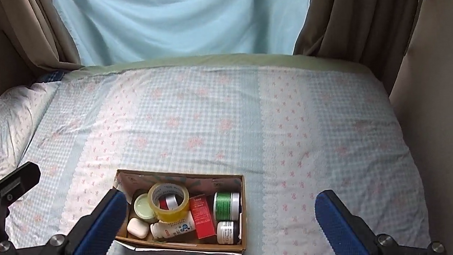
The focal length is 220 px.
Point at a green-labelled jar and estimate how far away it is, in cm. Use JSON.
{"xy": [227, 205], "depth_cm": 47.4}
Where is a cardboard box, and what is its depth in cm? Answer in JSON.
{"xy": [244, 216], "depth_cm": 43.1}
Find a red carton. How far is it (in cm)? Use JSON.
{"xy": [203, 222], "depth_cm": 48.1}
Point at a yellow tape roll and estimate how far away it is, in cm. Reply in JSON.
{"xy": [169, 213], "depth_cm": 44.8}
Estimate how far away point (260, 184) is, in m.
0.56
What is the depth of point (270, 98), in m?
0.73
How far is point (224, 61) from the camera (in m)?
0.86
